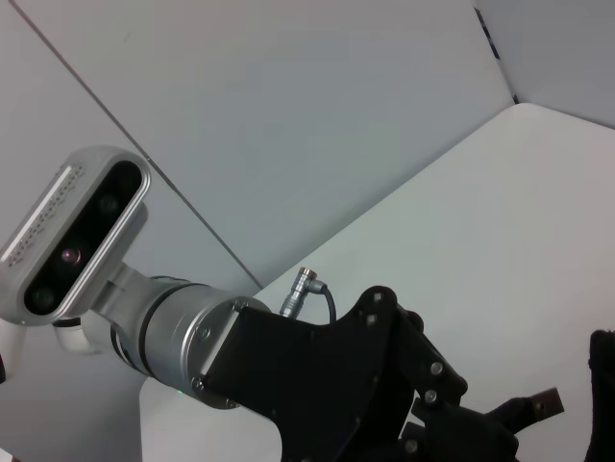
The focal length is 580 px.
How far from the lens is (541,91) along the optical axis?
69.7 cm

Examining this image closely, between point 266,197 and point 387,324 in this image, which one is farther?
point 266,197

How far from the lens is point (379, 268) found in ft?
2.06

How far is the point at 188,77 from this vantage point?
631mm

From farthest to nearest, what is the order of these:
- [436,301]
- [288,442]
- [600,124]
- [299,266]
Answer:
1. [299,266]
2. [600,124]
3. [436,301]
4. [288,442]

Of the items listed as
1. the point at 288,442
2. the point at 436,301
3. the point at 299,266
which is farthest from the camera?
the point at 299,266

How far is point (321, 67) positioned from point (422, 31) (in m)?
0.13

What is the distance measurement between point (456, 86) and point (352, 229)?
223 mm

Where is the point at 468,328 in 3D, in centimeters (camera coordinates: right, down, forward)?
(13.2, 8.3, 50.0)

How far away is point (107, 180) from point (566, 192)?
0.45 metres

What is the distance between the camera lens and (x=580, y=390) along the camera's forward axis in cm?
40.6

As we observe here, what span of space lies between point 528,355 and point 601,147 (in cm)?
25.4

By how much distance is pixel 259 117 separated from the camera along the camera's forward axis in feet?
2.21

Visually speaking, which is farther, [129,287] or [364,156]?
[364,156]

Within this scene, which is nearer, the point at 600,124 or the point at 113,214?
the point at 113,214

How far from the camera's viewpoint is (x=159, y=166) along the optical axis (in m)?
0.66

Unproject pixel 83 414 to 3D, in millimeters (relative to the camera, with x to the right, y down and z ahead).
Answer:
(-297, 234, 754)

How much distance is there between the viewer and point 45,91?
1.951ft

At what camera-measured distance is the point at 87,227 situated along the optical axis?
0.27m

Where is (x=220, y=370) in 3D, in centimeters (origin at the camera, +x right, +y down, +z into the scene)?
(-4.5, 6.6, 27.8)

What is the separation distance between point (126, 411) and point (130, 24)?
48.5cm

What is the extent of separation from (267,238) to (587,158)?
37.3 cm

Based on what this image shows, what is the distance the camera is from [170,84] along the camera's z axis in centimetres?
62.8
